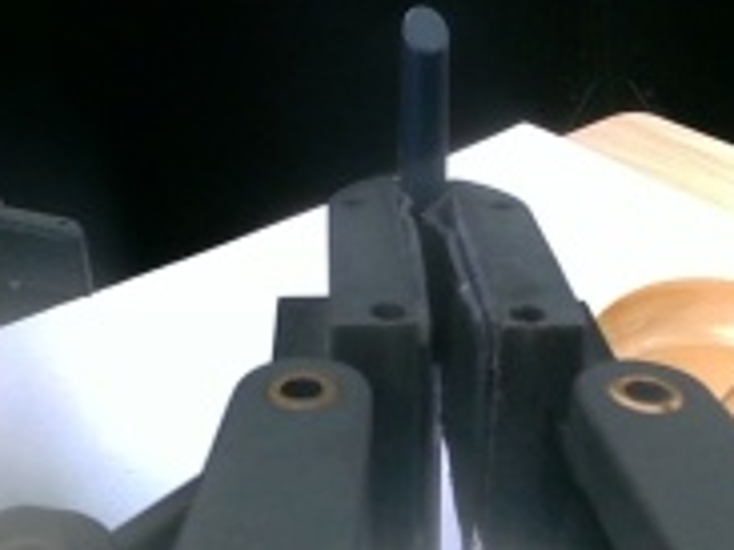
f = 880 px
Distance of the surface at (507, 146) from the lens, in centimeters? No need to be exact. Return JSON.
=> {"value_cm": 63}
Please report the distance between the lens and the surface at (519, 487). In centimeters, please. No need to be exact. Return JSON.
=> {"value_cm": 8}
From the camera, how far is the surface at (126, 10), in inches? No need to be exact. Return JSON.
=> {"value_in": 49}
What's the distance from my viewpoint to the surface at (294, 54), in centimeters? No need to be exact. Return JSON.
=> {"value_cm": 139}
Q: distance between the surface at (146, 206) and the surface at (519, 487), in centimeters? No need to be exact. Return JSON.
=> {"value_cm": 137}
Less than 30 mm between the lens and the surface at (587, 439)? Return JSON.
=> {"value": false}
